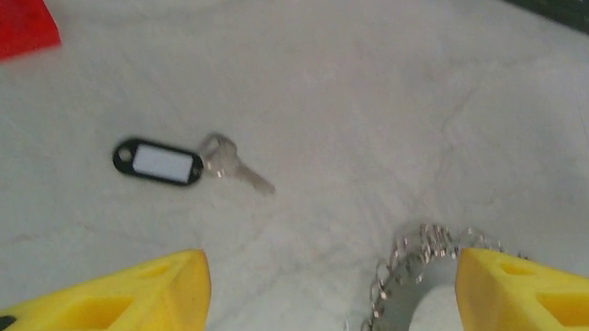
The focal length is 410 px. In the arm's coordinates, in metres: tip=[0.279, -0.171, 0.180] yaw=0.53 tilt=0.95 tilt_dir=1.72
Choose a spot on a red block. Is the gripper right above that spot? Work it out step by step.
Red block: pixel (28, 29)
Where the gripper would land: (197, 281)
Offset right in the picture ≈ -0.103 m
Offset up in the picture ≈ 0.119 m
Picture right, in the arm's axes = (cos(yaw), sin(yaw)) = (cos(0.53), sin(0.53)) = (0.863, 0.506)
Picture up, in the arm's axes = (-sin(yaw), cos(yaw)) = (-0.506, 0.863)
Move = offset right * picture right + offset up * picture up = -0.103 * (0.863, 0.506) + 0.119 * (-0.506, 0.863) = (-0.149, 0.051) m
New position = tip + move = (0.279, -0.171) + (-0.149, 0.051) = (0.130, -0.120) m
Distance to move = sqrt((-0.149)^2 + 0.051^2) = 0.157 m
Lined up (within 0.02 m)? 0.157 >= 0.02, so no
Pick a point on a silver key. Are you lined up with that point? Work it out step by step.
Silver key: pixel (222, 161)
Where the gripper would land: (197, 281)
Offset right in the picture ≈ 0.007 m
Offset up in the picture ≈ 0.068 m
Picture right, in the arm's axes = (cos(yaw), sin(yaw)) = (cos(0.53), sin(0.53)) = (0.863, 0.506)
Picture up, in the arm's axes = (-sin(yaw), cos(yaw)) = (-0.506, 0.863)
Move = offset right * picture right + offset up * picture up = 0.007 * (0.863, 0.506) + 0.068 * (-0.506, 0.863) = (-0.028, 0.062) m
New position = tip + move = (0.279, -0.171) + (-0.028, 0.062) = (0.251, -0.109) m
Distance to move = sqrt((-0.028)^2 + 0.062^2) = 0.068 m
Lined up (within 0.02 m)? 0.068 >= 0.02, so no
